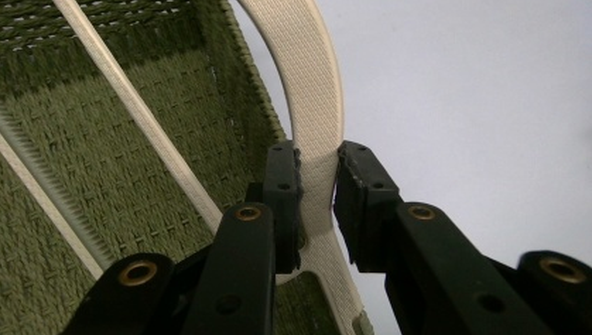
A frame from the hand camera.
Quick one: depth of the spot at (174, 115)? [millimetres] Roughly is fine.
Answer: 268 mm
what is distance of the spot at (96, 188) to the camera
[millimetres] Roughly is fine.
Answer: 242 mm
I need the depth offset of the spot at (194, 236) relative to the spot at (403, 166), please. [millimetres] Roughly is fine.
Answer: -56 mm
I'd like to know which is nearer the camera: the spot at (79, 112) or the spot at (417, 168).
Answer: the spot at (79, 112)
